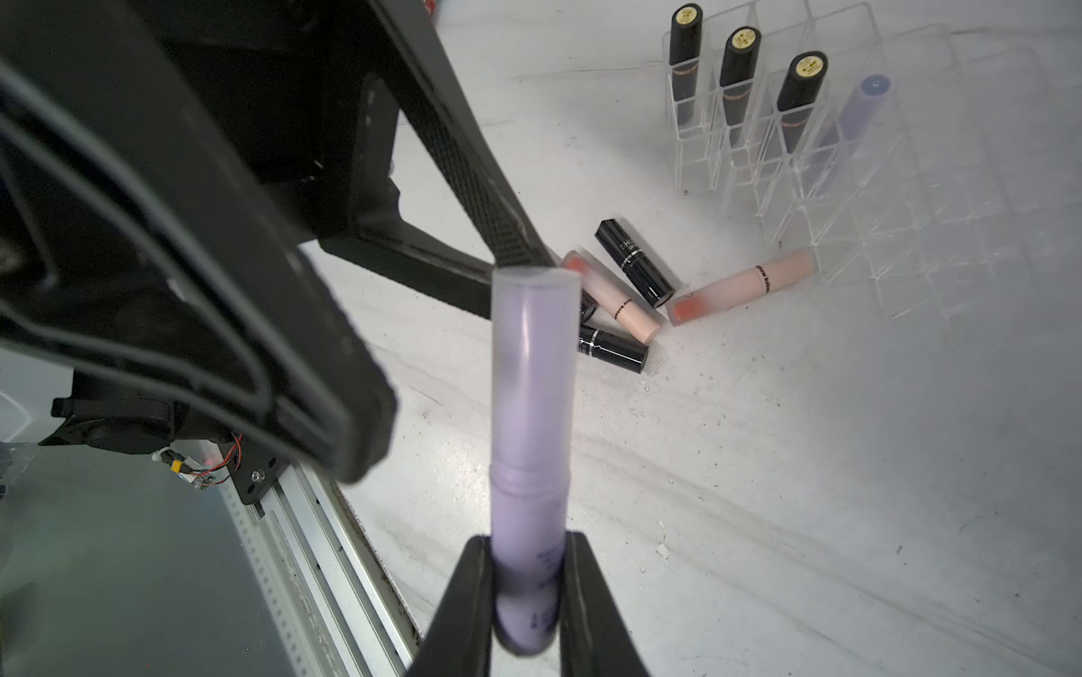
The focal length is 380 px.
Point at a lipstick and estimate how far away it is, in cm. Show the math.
Position in the image: (617, 243)
Edge pixels: (600, 222), (665, 301)
Size in pixels = √((665 − 600)² + (301 − 222)²) = 102 px
Real size ≈ 7.7 cm
Depth = focal length × real size ÷ size in pixels = 380 × 7.7 ÷ 102 = 28.7 cm
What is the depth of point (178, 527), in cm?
41.8
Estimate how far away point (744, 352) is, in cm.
26.4
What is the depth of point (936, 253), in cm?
23.9
